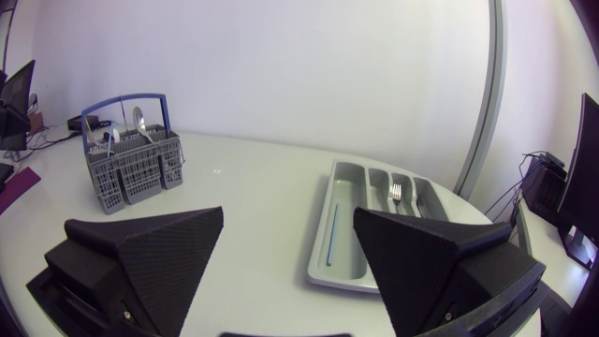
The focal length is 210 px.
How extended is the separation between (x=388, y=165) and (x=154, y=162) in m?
0.727

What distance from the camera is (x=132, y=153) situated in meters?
0.329

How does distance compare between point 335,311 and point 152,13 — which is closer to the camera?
point 335,311

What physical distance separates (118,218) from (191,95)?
0.581 metres

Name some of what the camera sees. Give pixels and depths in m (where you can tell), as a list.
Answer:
- organizer (323, 267)
- thin blue stick (333, 232): 0.373 m

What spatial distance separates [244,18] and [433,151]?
0.900 meters

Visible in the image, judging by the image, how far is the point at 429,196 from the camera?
1.526ft

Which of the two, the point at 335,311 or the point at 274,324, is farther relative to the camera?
the point at 335,311

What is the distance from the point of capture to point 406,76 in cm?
65.2

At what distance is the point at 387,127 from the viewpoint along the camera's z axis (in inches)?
28.87

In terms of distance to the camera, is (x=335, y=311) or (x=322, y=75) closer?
(x=335, y=311)

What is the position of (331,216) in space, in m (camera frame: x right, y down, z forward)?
(0.084, 0.121, 0.421)

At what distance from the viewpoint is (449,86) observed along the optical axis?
634 millimetres

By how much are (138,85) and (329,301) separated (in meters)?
1.052

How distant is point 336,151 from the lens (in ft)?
2.582

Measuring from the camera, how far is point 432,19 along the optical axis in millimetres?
541

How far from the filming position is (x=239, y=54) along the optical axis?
68.5 cm

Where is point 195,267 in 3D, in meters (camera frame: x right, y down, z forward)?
(-0.037, 0.043, 0.069)
